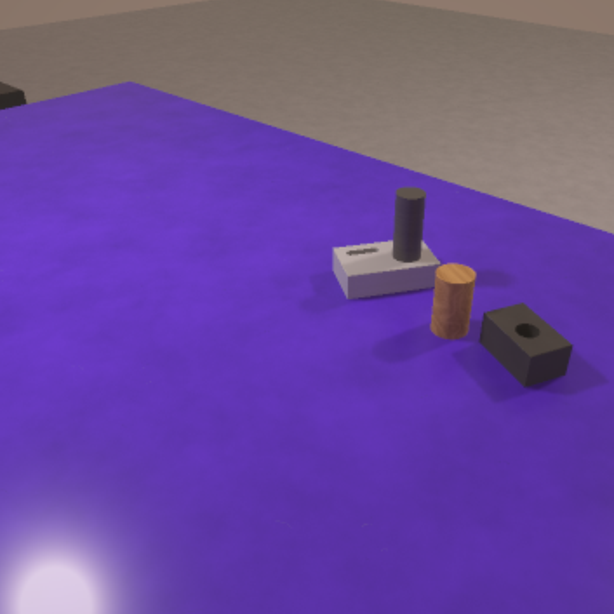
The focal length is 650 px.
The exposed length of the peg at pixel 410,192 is 2.5 in.
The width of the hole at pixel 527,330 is 0.8 in.
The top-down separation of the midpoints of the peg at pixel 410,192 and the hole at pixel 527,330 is 5.9 in.
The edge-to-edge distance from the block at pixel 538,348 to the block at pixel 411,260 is 3.5 in.
